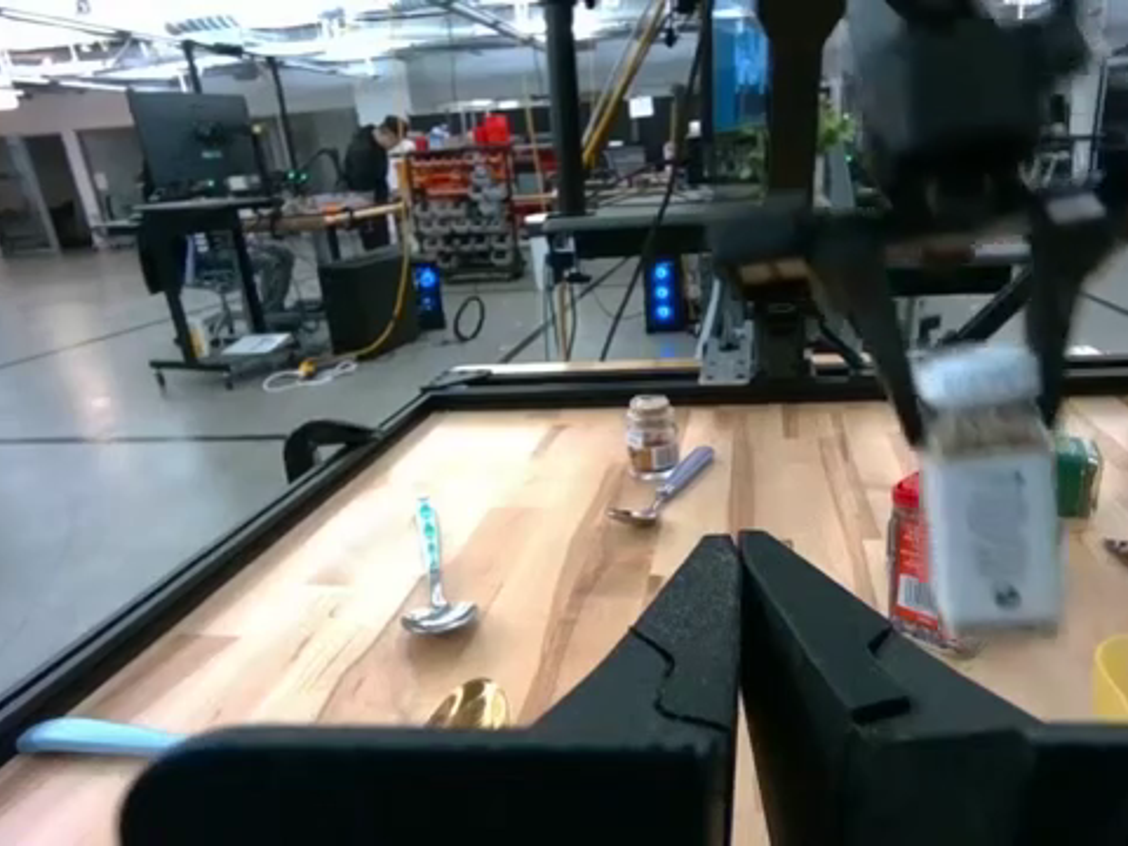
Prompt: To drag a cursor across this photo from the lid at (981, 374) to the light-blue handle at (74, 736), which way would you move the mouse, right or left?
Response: left

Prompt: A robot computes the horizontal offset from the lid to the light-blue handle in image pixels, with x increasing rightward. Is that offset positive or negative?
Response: negative

